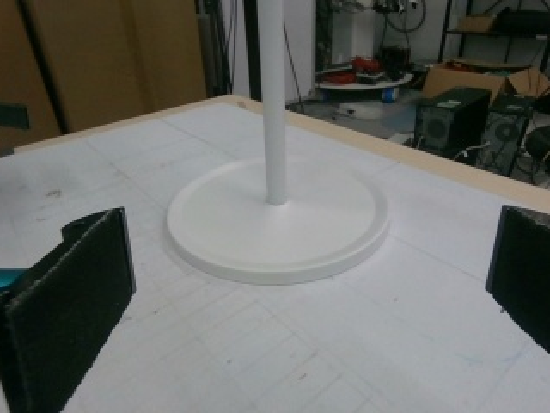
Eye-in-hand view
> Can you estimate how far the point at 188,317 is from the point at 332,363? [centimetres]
10.0
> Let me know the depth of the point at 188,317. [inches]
9.9
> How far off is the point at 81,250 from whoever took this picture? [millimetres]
69
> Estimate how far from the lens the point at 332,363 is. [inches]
8.5
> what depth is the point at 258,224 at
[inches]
12.8
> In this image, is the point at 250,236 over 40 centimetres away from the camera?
No.
